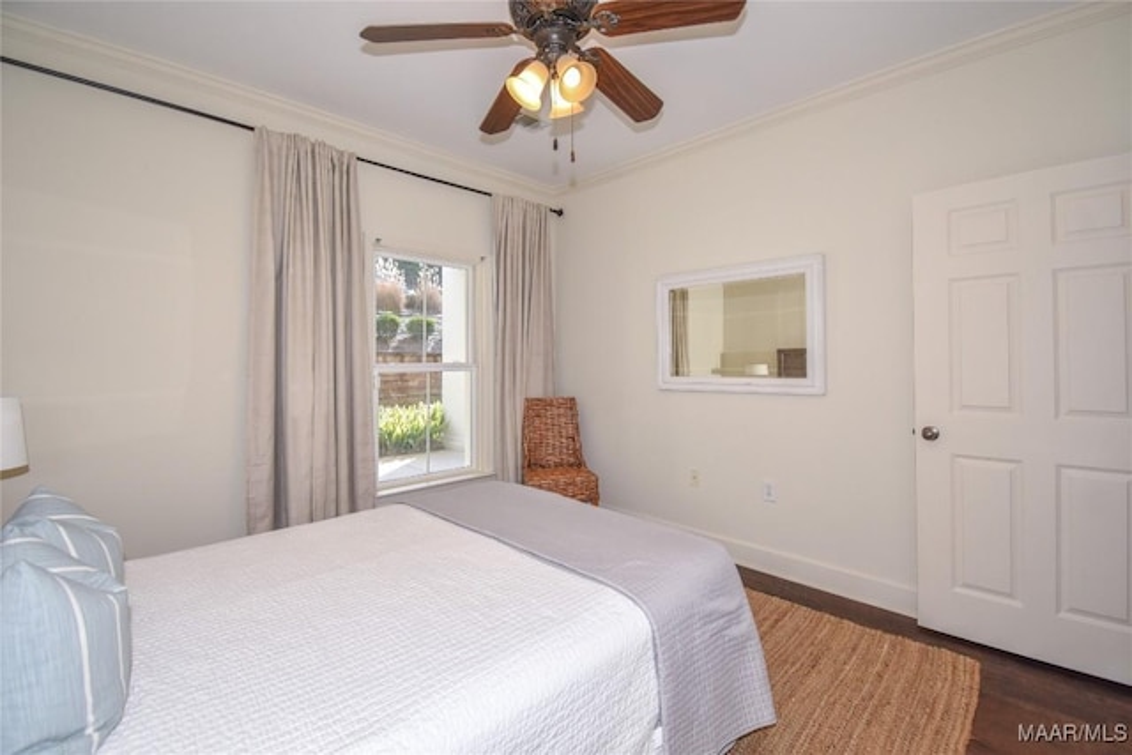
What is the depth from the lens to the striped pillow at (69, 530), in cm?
124.5
